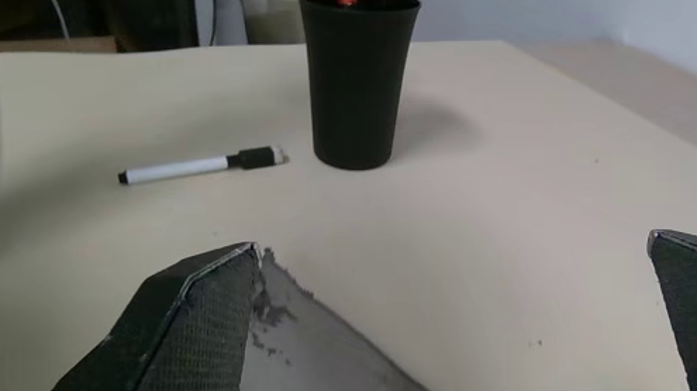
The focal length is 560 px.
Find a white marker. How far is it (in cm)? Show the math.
Location: (265, 156)
Edges: (118, 178), (283, 154)
Size in pixels = sqrt((283 - 118)^2 + (178 - 154)^2) = 167 px
Real size: about 11.0 cm
Depth = focal length * real size / size in pixels = 560 * 11.0 / 167 = 36.9 cm
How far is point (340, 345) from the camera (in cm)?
25.2
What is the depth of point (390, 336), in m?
0.26
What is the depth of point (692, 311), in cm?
8.7
